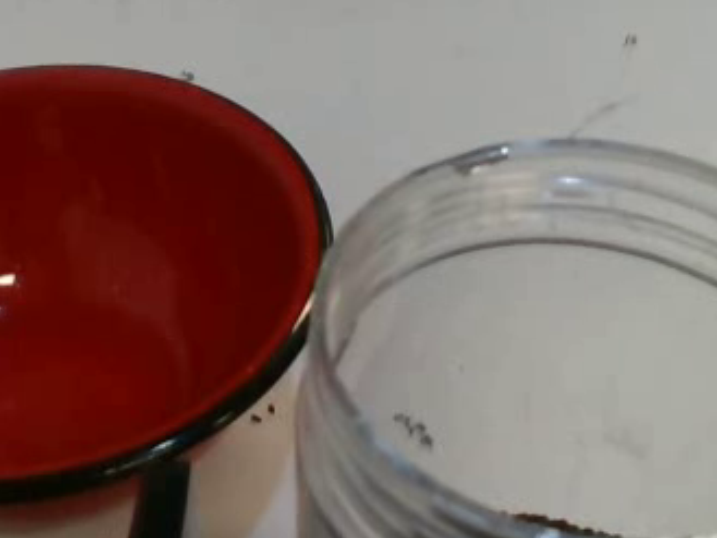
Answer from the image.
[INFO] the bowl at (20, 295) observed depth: 15.0in
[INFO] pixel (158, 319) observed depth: 14.8in
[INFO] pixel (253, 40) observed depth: 19.3in
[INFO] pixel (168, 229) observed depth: 14.8in
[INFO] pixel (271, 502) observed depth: 13.5in
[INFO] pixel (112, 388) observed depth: 14.4in
